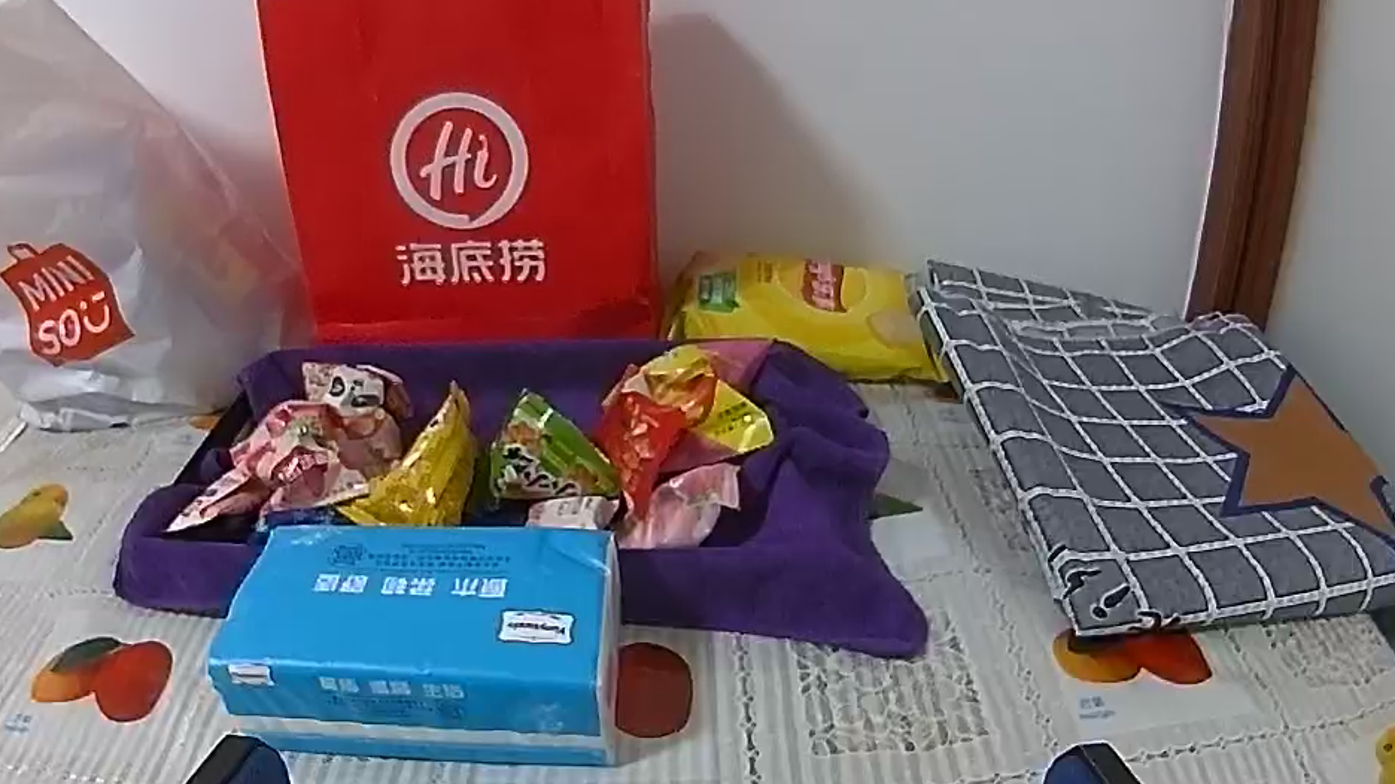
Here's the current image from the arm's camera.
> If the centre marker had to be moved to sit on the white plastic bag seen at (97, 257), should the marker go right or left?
left
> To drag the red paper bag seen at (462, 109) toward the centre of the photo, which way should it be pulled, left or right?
right
